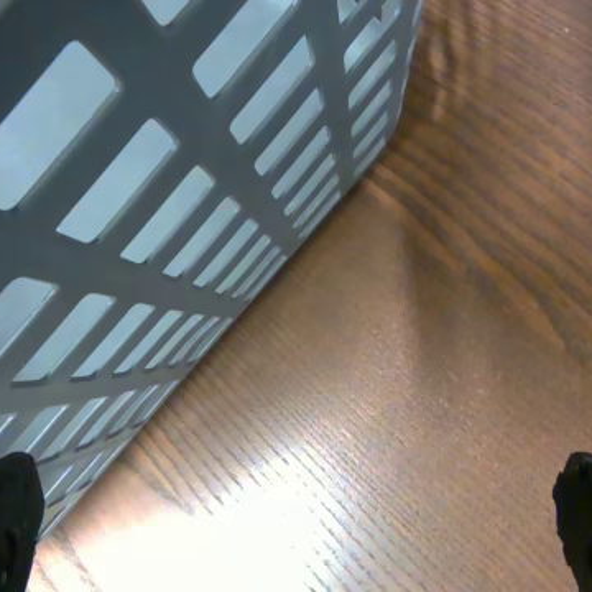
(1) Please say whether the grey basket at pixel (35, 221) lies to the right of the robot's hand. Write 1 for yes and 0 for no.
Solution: 0
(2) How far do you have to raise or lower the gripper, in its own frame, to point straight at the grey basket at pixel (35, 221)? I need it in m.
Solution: up: 0.046 m
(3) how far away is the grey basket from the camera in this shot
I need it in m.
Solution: 0.083 m
